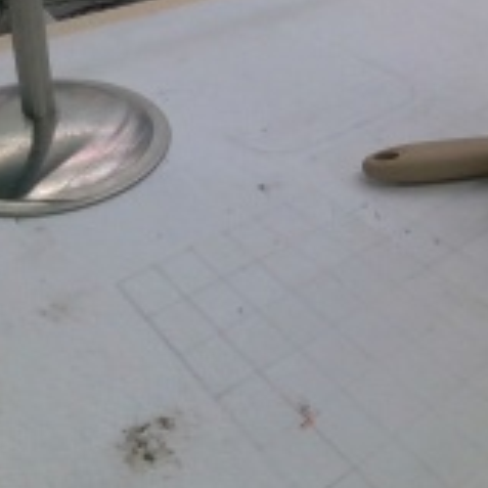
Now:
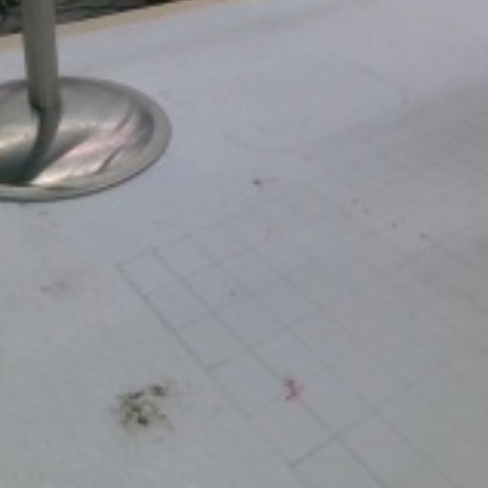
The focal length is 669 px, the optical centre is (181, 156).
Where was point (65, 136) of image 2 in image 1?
[61, 145]
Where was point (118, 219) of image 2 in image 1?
[118, 233]
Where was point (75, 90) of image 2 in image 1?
[70, 94]
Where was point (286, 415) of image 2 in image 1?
[301, 446]
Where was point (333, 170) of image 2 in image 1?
[340, 171]
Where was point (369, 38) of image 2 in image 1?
[373, 27]
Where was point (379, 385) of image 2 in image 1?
[397, 408]
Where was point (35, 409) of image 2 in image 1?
[35, 447]
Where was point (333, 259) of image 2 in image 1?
[344, 269]
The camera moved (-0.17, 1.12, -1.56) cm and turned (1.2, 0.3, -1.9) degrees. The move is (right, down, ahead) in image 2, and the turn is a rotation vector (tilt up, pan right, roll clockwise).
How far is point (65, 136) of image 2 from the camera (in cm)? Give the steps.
Same point in image 1: (61, 145)
Lens distortion: small
Corrected for the turn = (61, 145) rotated by (-1.2, -0.3, 1.9) degrees = (58, 155)
Shift in y = 155 - 136 = 19 px
Pixels from centre = 155 - 156 = -1 px
Depth = (focal length * move down - pixels from centre * move ahead) / shift = (669 * 1.12 - (-1) * (-1.56)) / 19 = (749.28 - 1.56) / 19 = 747.72 / 19 = 39.4 cm
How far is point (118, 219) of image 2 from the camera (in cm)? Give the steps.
Same point in image 1: (118, 233)
Lens distortion: small
Corrected for the turn = (118, 233) rotated by (-1.2, -0.3, 1.9) degrees = (112, 245)
Shift in y = 245 - 219 = 26 px
Pixels from centre = 245 - 156 = 89 px
Depth = (focal length * move down - pixels from centre * move ahead) / shift = (669 * 1.12 - 89 * (-1.56)) / 26 = (749.28 - (-138.84)) / 26 = 888.12 / 26 = 34.2 cm
